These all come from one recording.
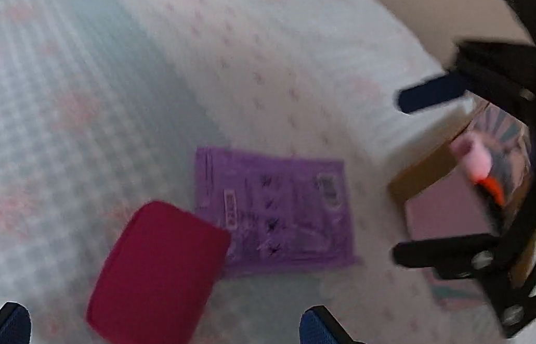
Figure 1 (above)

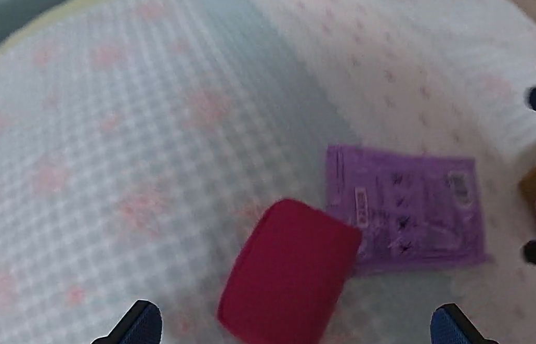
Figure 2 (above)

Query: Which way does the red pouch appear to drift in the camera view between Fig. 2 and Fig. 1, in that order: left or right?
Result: Left.
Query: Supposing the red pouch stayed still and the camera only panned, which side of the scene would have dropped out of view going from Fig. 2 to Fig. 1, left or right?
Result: Left.
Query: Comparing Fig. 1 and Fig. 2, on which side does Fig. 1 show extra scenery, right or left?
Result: Right.
